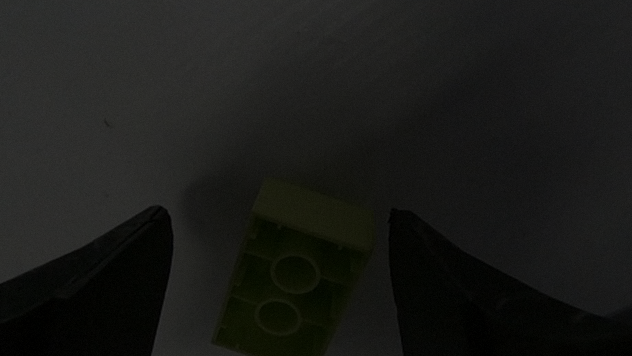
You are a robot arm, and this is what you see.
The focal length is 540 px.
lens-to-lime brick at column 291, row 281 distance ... 14 cm
